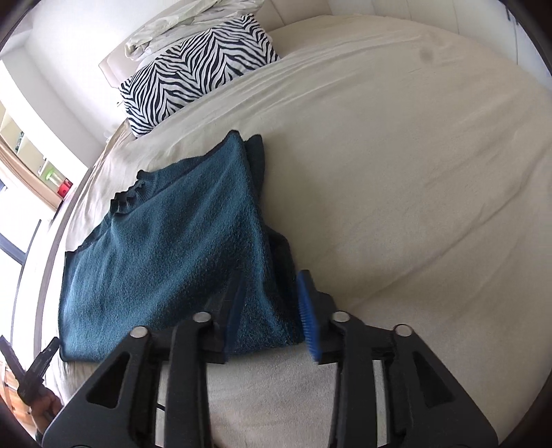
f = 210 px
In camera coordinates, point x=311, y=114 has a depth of 26.7 cm.
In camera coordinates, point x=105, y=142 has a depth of 164.1 cm.
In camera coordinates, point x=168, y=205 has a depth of 25.5 cm.
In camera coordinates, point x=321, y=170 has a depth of 20.6 cm.
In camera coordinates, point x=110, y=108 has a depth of 142.3 cm.
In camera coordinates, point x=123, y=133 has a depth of 93.2 cm.
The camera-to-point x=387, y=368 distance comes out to 5.5 cm.
